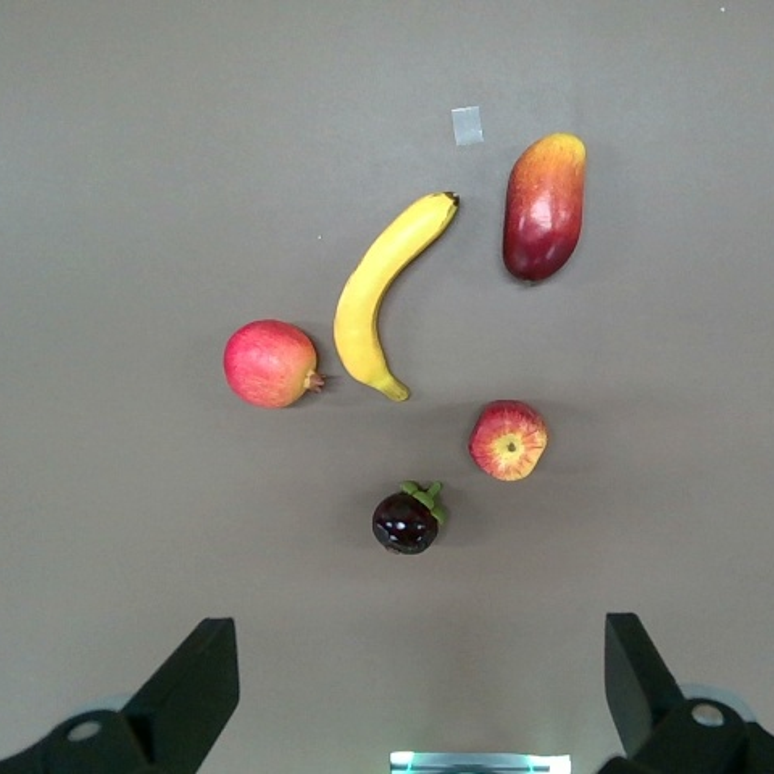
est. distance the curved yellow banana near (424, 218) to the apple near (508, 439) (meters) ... 0.200
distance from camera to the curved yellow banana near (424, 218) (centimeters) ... 52.5
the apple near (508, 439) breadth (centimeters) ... 6.2
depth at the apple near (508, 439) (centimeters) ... 53.7
